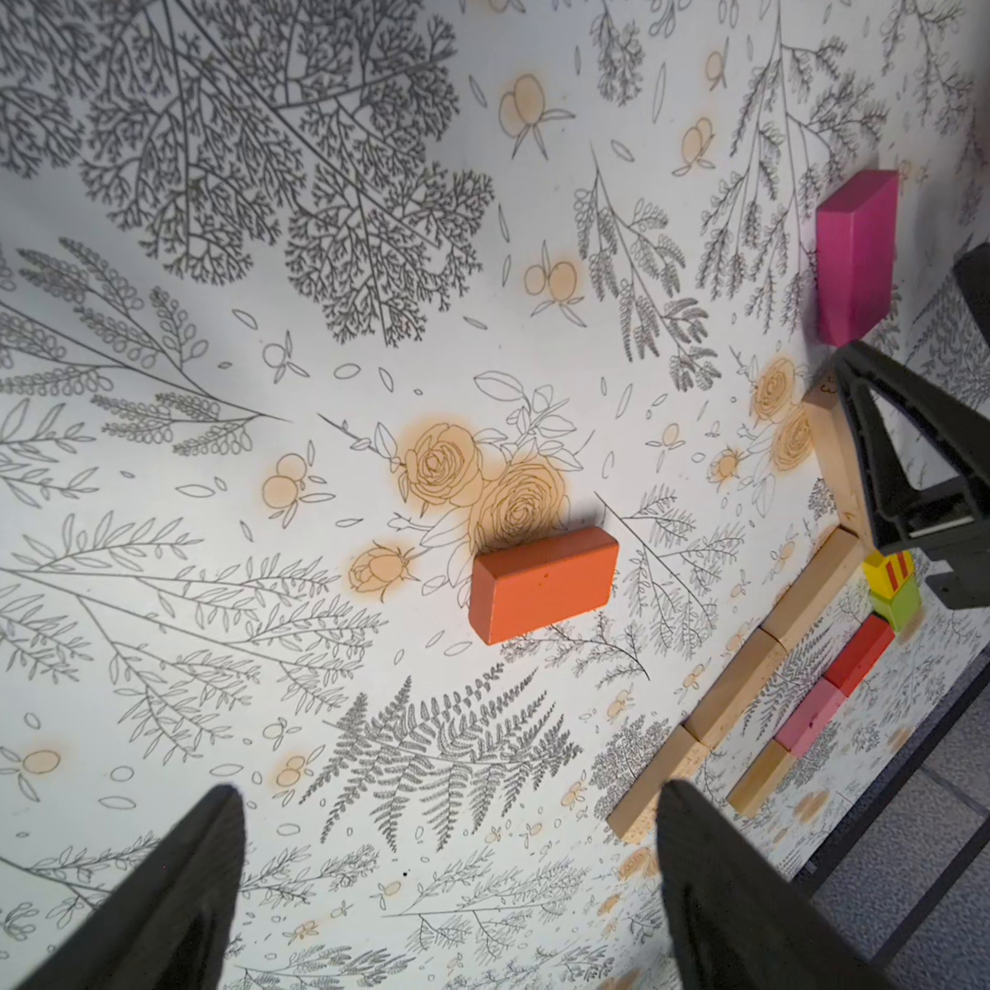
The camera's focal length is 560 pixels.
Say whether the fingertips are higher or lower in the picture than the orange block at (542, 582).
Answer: Lower.
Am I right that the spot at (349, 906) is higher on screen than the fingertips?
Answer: No.
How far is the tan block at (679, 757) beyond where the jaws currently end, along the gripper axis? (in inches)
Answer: Approx. 6.7 in.
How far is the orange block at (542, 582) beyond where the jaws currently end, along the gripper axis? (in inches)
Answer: Approx. 4.3 in.
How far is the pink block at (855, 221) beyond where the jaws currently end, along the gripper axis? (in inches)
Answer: Approx. 6.7 in.
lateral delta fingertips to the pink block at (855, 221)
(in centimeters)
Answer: Right by 15.8 cm.
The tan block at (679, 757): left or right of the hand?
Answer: Right.
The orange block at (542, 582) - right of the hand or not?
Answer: Yes.
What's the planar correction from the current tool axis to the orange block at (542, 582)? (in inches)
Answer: Right by 1.5 in, then down by 1.4 in.
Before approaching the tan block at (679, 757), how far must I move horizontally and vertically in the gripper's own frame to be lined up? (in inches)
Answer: Right by 5.7 in, then down by 7.9 in.
